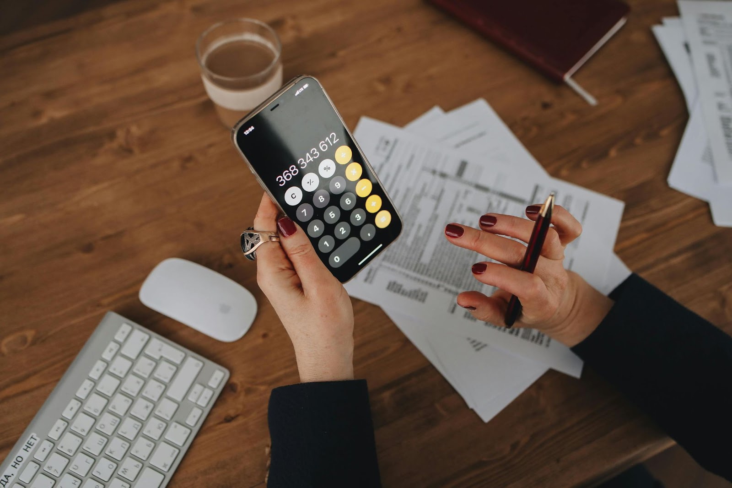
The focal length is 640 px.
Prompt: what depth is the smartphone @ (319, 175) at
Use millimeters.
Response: That's 544 millimeters.

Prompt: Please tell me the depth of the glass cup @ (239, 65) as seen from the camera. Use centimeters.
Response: 62.1 centimeters.

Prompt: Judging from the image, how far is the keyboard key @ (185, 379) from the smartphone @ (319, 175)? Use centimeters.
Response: Best guess: 20.9 centimeters.

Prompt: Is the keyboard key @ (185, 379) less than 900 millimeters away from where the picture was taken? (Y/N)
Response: Y

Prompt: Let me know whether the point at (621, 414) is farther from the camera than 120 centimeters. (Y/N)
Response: N

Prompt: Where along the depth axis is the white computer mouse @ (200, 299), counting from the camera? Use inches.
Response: I'd estimate 22.5 inches.

